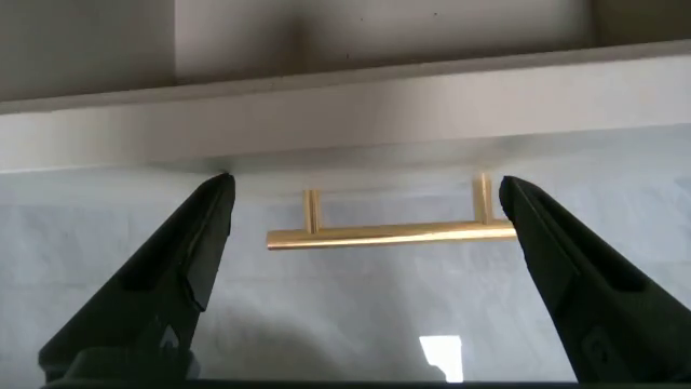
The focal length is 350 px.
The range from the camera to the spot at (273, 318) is 477 mm.
